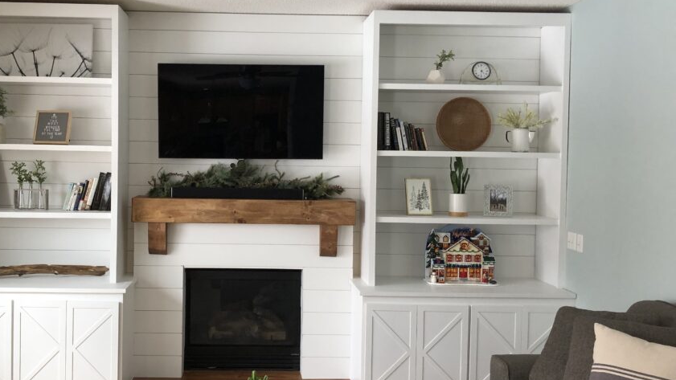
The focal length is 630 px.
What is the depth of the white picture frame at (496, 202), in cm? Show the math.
Edges: (498, 183), (498, 216)
True size ≈ 21.7 cm
Size in pixels = 216 − 183 = 33 px
Depth = focal length × true size ÷ size in pixels = 630 × 21.7 ÷ 33 = 414.3 cm
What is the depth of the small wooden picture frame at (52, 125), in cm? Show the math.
Edges: (34, 127), (71, 127)
True size ≈ 24.2 cm
Size in pixels = 71 − 34 = 37 px
Depth = focal length × true size ÷ size in pixels = 630 × 24.2 ÷ 37 = 412.1 cm
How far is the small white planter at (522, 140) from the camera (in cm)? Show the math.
Edges: (505, 136), (535, 135)
True size ≈ 19.5 cm
Size in pixels = √((535 − 505)² + (136 − 135)²) = 30 px
Depth = focal length × true size ÷ size in pixels = 630 × 19.5 ÷ 30 = 409.5 cm
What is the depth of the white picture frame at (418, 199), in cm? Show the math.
Edges: (418, 178), (418, 215)
True size ≈ 25.0 cm
Size in pixels = 215 − 178 = 37 px
Depth = focal length × true size ÷ size in pixels = 630 × 25.0 ÷ 37 = 425.7 cm
